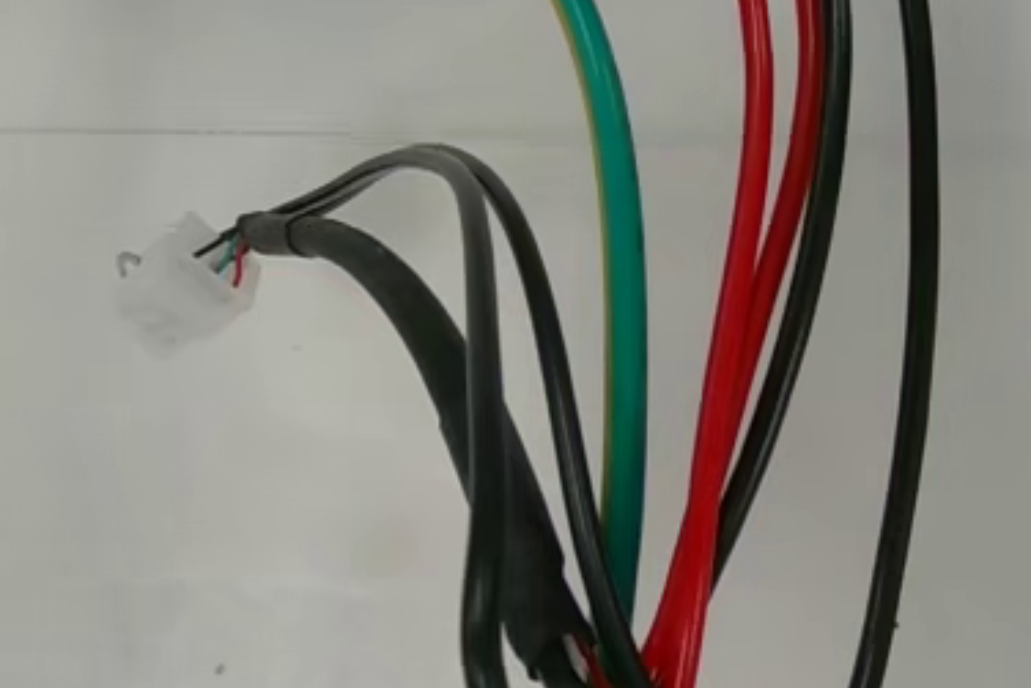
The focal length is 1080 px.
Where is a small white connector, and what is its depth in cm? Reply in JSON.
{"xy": [165, 297], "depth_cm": 22.0}
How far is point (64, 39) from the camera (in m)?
0.227
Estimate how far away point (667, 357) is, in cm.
22.1
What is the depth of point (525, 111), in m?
0.227
